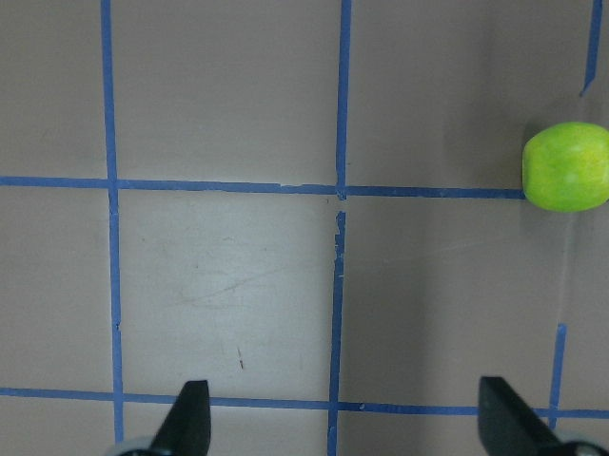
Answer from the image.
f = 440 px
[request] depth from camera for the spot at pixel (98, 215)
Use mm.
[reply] 467 mm
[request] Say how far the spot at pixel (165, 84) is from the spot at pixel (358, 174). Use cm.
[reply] 21.7 cm
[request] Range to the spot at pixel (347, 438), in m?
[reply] 0.494 m
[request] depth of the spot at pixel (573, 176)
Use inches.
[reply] 15.0 in
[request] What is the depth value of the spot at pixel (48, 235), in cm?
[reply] 47.1 cm
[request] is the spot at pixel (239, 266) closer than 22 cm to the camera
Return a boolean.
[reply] false
